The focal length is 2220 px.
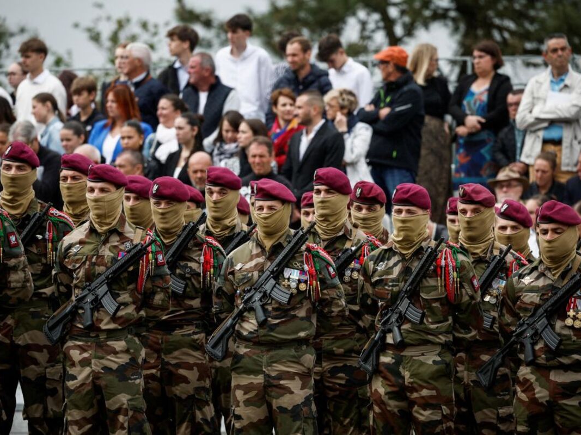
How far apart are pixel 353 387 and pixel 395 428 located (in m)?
1.81

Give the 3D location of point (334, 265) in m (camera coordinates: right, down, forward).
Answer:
(0.34, 0.37, 17.38)

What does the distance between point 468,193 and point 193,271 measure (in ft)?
7.79

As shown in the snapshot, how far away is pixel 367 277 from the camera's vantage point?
17.5 m

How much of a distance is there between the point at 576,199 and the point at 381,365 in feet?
28.2

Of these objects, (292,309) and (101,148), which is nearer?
(292,309)

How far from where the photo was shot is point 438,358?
16.7 metres

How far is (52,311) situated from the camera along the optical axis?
19084mm

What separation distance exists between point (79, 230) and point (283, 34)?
12.3 metres

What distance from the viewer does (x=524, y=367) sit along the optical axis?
56.4ft

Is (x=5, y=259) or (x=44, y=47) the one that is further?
(x=44, y=47)

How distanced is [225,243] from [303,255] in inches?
115

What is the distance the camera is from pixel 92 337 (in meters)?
16.8

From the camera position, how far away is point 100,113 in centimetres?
2888

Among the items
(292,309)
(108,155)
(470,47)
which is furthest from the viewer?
(470,47)

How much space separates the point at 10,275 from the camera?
57.9 feet

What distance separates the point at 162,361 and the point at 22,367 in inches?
49.3

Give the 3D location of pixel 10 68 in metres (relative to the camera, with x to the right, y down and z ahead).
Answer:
(-3.99, -2.13, 31.57)

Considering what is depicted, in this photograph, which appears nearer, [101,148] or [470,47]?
[101,148]

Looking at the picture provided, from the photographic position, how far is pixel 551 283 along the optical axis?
56.1 feet

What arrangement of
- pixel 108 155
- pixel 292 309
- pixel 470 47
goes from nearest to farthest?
pixel 292 309 → pixel 108 155 → pixel 470 47

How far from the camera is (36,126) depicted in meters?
28.0

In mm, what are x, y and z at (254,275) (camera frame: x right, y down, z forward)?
(-276, 445, 17014)
